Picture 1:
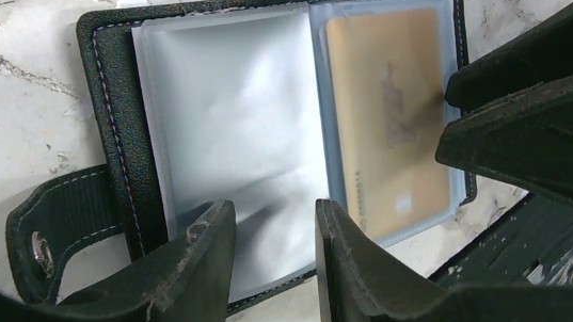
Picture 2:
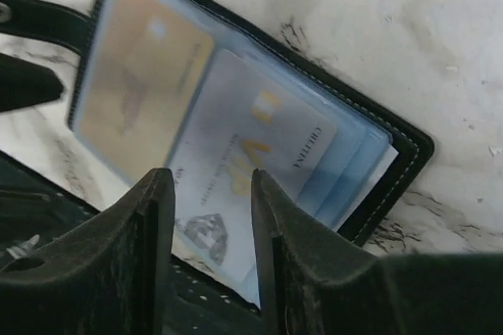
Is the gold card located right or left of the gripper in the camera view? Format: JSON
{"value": "left"}

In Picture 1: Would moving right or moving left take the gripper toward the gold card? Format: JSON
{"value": "right"}

